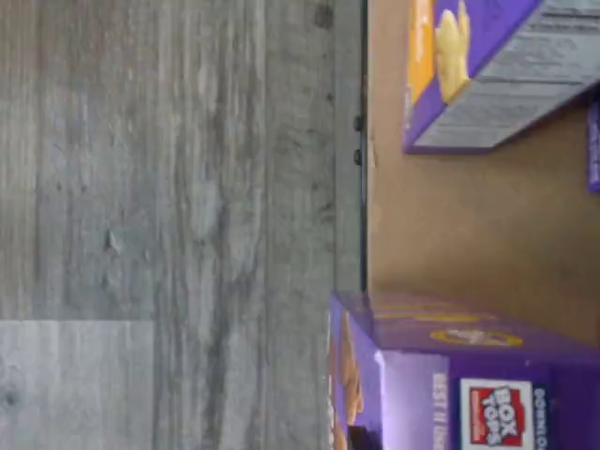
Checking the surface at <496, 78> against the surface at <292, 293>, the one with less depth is the surface at <496, 78>.
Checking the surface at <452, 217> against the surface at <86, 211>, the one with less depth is the surface at <452, 217>.
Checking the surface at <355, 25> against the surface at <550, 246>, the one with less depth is the surface at <550, 246>.
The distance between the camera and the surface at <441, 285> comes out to 318 mm.
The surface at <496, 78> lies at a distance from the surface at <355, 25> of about 226 mm.
